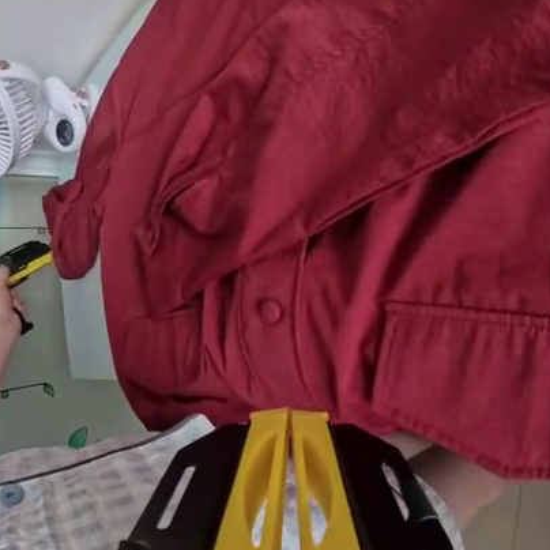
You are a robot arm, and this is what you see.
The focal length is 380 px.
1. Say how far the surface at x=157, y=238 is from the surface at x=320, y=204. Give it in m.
0.210 meters
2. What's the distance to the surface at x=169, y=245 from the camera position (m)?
0.397 meters
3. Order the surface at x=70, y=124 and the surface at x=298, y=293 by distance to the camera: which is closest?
the surface at x=298, y=293
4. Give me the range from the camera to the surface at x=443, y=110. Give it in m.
0.219 meters
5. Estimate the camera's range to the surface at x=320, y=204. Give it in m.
0.268 meters
